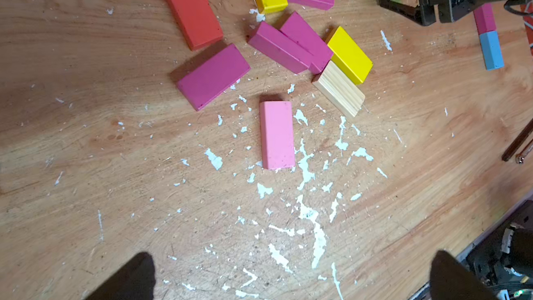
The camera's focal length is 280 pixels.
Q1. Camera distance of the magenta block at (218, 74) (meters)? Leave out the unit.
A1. 0.241

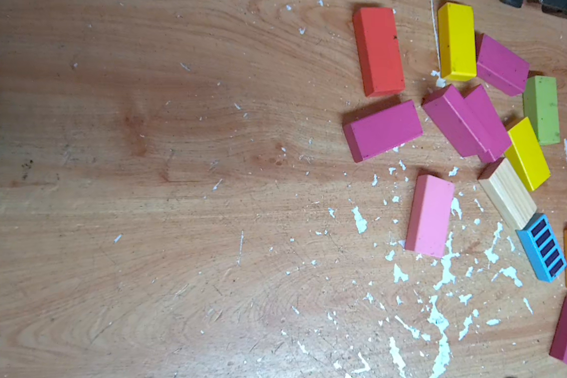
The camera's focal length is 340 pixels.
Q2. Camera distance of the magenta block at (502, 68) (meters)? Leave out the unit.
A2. 0.304

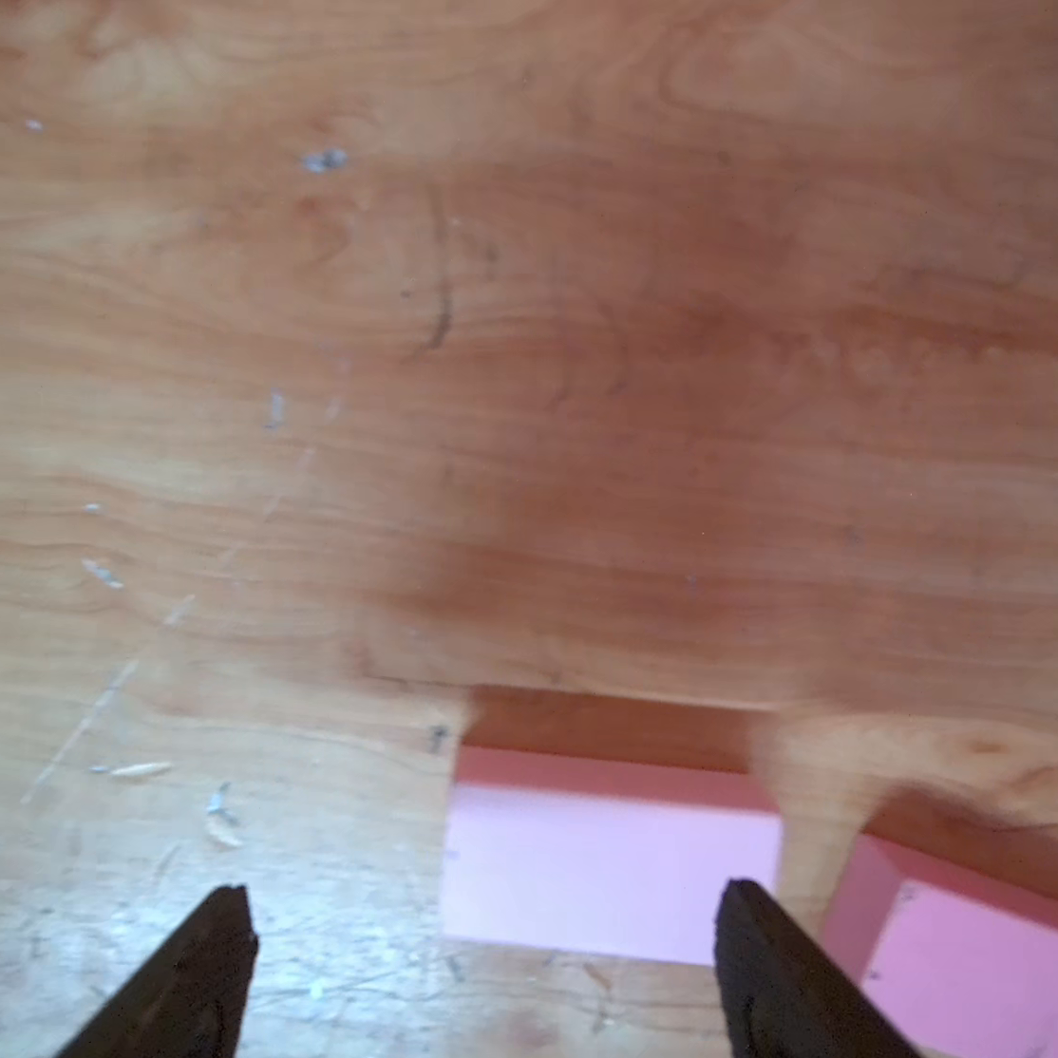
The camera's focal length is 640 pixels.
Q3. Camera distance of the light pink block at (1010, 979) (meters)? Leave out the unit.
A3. 0.114

